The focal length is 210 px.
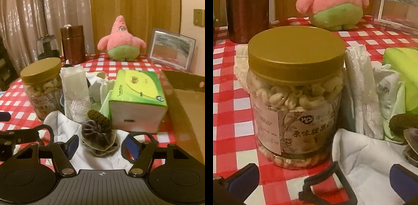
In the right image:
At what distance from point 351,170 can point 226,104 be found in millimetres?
222

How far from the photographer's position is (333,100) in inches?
8.06

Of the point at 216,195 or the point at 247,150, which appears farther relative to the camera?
the point at 247,150

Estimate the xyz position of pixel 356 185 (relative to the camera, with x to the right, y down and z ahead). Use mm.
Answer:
(45, 92, 218)

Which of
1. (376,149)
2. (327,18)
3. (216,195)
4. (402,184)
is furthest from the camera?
(327,18)

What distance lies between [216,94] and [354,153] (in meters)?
0.26

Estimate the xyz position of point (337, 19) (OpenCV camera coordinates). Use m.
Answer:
(0.056, -0.223, 0.537)

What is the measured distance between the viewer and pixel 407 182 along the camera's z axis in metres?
0.10

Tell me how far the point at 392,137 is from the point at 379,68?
3.69 inches

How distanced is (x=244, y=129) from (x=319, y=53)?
168 millimetres

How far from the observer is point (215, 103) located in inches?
12.80

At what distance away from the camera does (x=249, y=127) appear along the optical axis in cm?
29.1

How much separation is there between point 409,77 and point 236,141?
248 mm

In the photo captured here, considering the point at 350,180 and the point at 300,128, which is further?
the point at 350,180

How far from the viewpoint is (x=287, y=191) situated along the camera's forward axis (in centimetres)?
21.8

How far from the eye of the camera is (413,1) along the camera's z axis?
21.53 inches

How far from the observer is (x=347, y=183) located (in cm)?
21.3

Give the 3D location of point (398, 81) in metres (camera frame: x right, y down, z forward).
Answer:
(0.109, -0.029, 0.265)

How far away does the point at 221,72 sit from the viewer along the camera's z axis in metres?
0.40

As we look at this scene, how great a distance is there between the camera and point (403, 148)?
225 millimetres

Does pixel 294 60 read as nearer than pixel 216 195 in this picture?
No

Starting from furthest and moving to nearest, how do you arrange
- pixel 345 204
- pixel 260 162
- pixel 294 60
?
1. pixel 260 162
2. pixel 345 204
3. pixel 294 60
